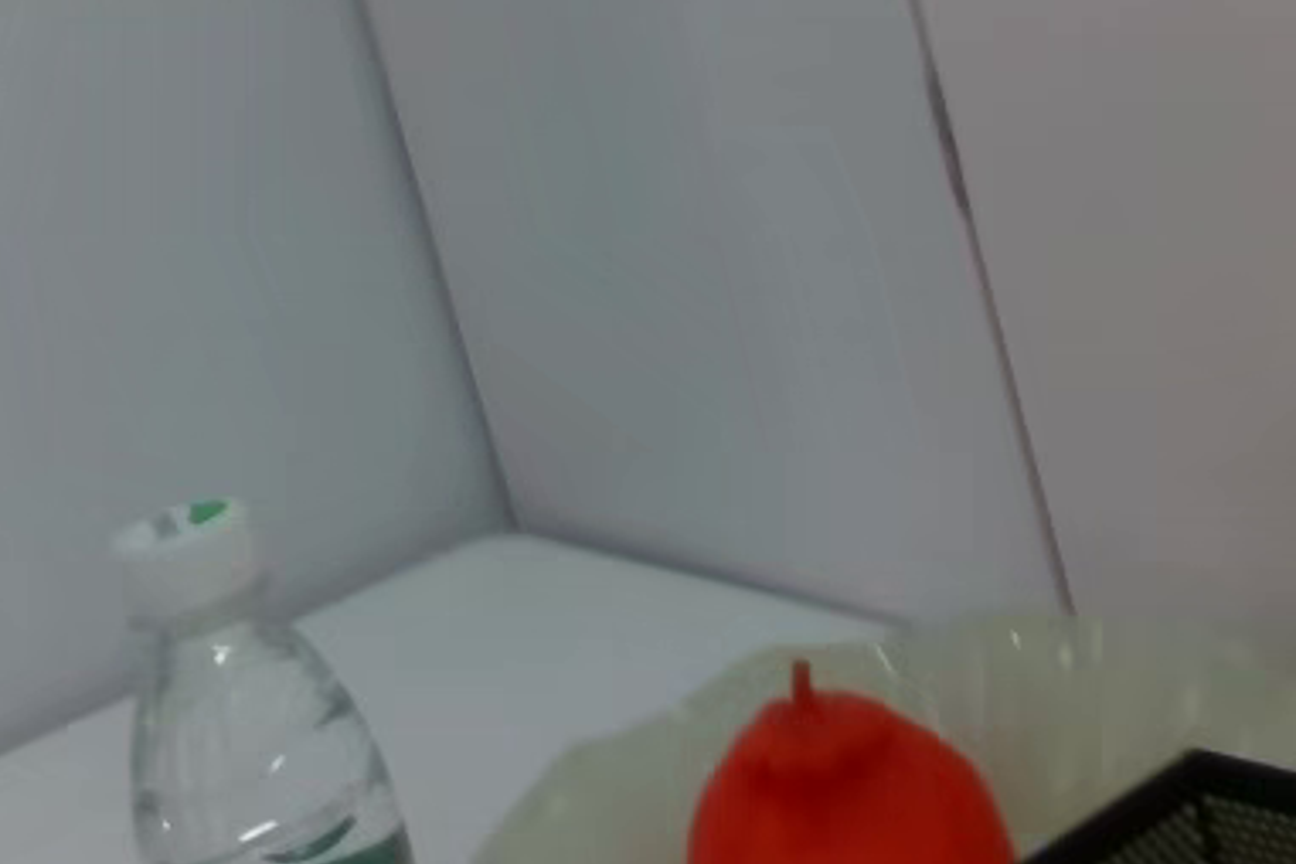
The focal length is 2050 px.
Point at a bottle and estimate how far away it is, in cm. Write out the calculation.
Pixel: (267, 794)
Opposite edges: (132, 801), (368, 734)
Apparent size = √((368 - 132)² + (801 - 734)²) = 245 px
Actual size ≈ 5.5 cm
Distance from the camera = focal length × actual size / apparent size = 2050 × 5.5 / 245 = 46.0 cm
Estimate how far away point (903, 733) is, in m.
0.535
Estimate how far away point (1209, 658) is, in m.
0.552
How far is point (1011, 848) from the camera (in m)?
0.542
